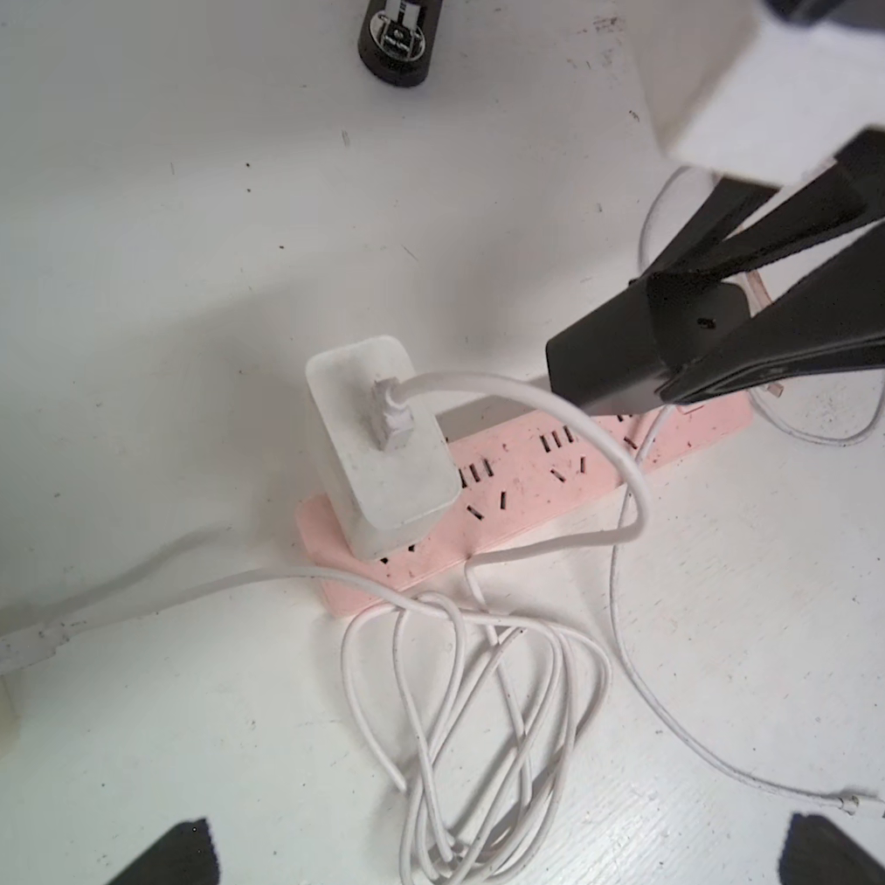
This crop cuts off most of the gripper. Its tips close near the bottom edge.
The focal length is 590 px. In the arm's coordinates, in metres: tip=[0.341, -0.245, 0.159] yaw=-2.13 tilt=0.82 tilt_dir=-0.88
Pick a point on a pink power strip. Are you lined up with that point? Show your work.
Pink power strip: at (534, 471)
Where the gripper would land if lowered straight down: (382, 768)
Error right in the image ~ 0.055 m
Error up in the image ~ 0.112 m
Image right, in the arm's axes = (cos(yaw), sin(yaw)) = (cos(-2.13), sin(-2.13)) = (-0.531, -0.848)
Image up, in the arm's axes = (-sin(yaw), cos(yaw)) = (0.848, -0.531)
Move = error right * image right + error up * image up = 0.055 * (-0.531, -0.848) + 0.112 * (0.848, -0.531) = (0.066, -0.106) m
Target = tip + move = (0.341, -0.245) + (0.066, -0.106) = (0.407, -0.351) m
Distance to move = sqrt(0.066**2 + (-0.106)**2) = 0.125 m
Lined up (within 0.02 m)? 0.125 >= 0.02, so no
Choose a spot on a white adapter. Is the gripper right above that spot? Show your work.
White adapter: at (394, 486)
Where the gripper would land if lowered straight down: (382, 768)
Error right in the image ~ -0.012 m (measured parallel to the ground, though from here the point appears right of the landing spot)
Error up in the image ~ 0.080 m
Image right, in the arm's axes = (cos(yaw), sin(yaw)) = (cos(-2.13), sin(-2.13)) = (-0.531, -0.848)
Image up, in the arm's axes = (-sin(yaw), cos(yaw)) = (0.848, -0.531)
Move = error right * image right + error up * image up = -0.012 * (-0.531, -0.848) + 0.080 * (0.848, -0.531) = (0.074, -0.032) m
Target = tip + move = (0.341, -0.245) + (0.074, -0.032) = (0.415, -0.277) m
Distance to move = sqrt(0.074**2 + (-0.032)**2) = 0.081 m
Lined up (within 0.02 m)? 0.081 >= 0.02, so no
